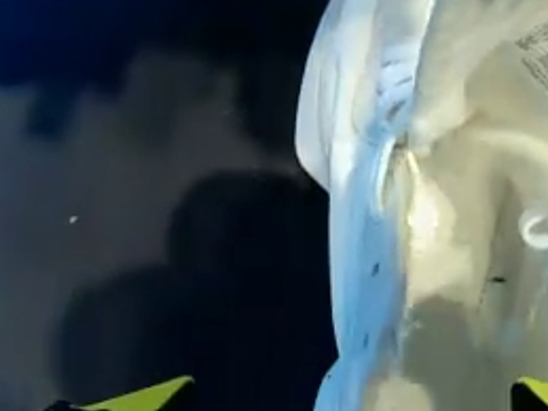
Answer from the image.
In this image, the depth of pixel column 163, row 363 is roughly 20.4 cm.
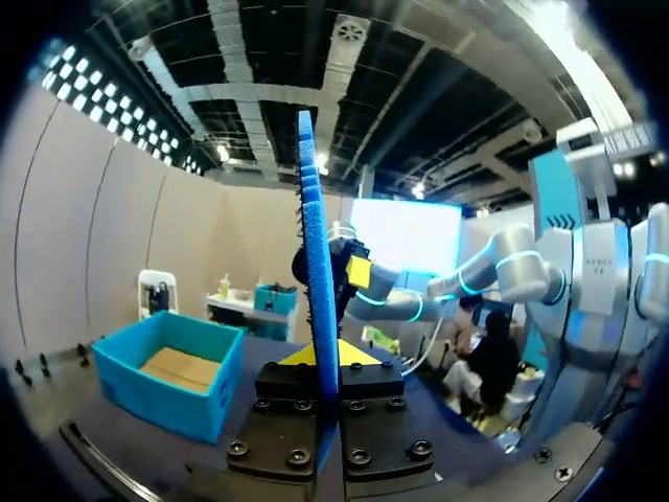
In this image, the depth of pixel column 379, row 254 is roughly 203.6 cm.
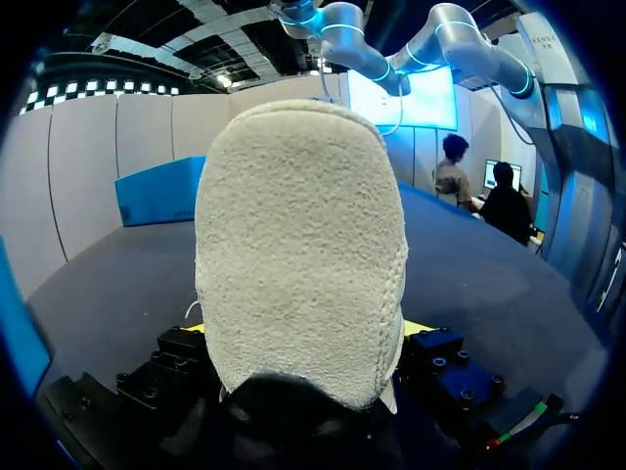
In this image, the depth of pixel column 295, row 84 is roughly 196.7 cm.
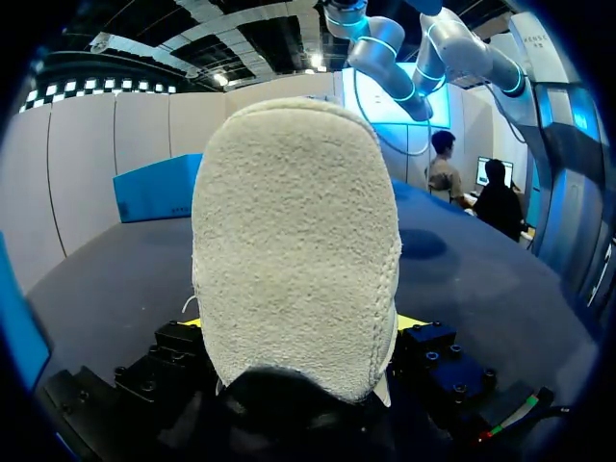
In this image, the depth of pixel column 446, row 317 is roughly 12.6 cm.
